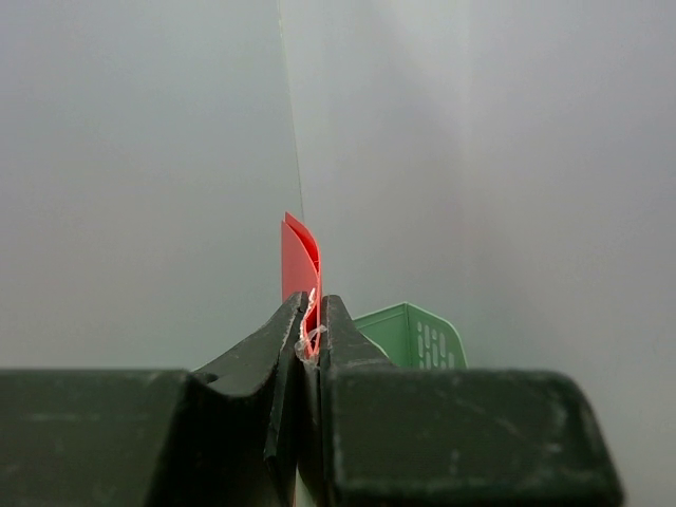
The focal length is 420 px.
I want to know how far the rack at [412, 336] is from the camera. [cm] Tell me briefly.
Approximately 46.5 centimeters.
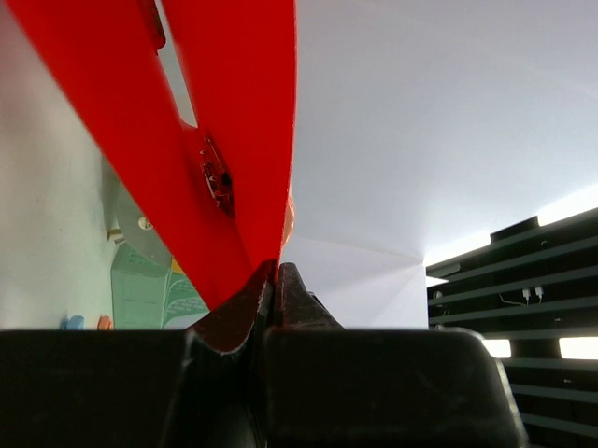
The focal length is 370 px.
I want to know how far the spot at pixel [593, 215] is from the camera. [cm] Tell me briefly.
Approximately 191.1 centimeters.
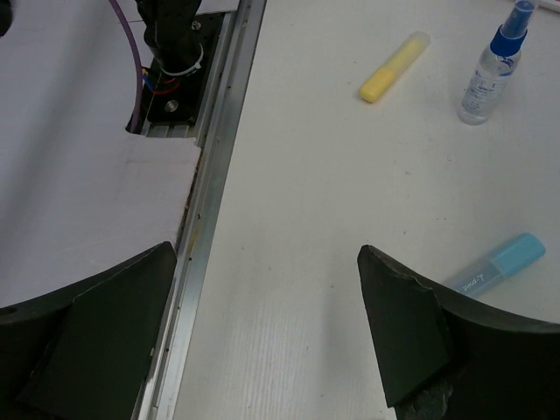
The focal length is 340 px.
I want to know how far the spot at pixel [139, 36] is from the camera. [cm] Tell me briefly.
Approximately 54.8 centimeters.
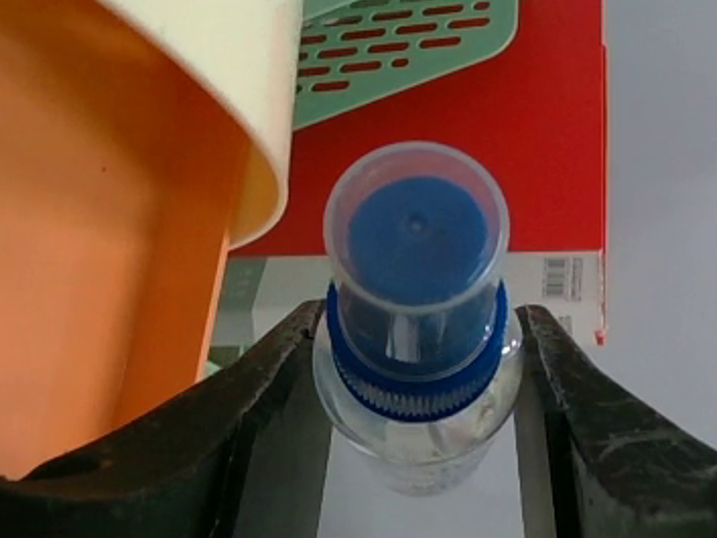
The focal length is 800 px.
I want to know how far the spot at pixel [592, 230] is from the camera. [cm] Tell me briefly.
Approximately 40.6 centimeters.
